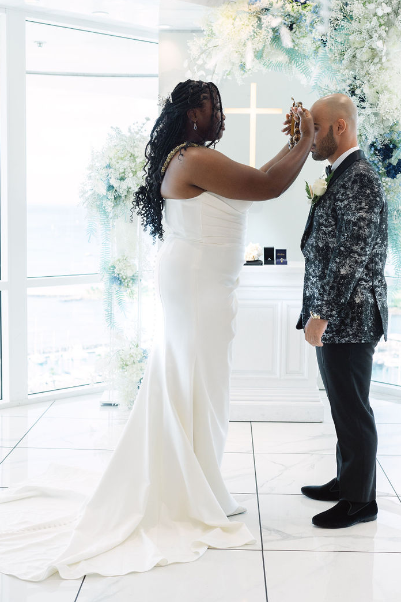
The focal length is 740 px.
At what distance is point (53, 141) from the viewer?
5.57 metres

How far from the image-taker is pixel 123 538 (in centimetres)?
297

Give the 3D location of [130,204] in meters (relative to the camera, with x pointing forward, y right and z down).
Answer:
(4.80, -0.46, -0.63)

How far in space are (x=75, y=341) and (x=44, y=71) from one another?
6.77 ft

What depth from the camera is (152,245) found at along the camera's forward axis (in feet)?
16.7

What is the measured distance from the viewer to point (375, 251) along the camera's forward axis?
3.19 m

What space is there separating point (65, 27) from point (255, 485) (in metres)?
3.70

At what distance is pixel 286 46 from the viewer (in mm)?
4634

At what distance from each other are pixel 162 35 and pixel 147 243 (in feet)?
5.39

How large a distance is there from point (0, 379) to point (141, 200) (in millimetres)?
2621

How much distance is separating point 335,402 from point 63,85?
349 centimetres

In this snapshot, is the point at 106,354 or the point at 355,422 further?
the point at 106,354

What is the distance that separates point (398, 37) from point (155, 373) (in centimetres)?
259

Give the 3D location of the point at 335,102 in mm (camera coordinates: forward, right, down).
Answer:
(3272, 600, -882)

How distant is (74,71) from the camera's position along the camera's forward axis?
5.62m

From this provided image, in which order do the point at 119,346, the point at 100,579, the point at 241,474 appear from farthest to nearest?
the point at 119,346
the point at 241,474
the point at 100,579

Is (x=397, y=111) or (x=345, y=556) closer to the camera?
(x=345, y=556)

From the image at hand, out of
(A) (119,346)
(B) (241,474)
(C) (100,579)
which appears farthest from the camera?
(A) (119,346)

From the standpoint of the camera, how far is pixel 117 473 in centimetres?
310

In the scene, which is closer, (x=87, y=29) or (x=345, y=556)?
(x=345, y=556)

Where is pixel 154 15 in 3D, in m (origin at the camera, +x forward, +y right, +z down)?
(5.22, -0.32, -2.02)

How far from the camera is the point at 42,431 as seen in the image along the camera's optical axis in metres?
4.72

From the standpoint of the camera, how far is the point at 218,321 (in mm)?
3159
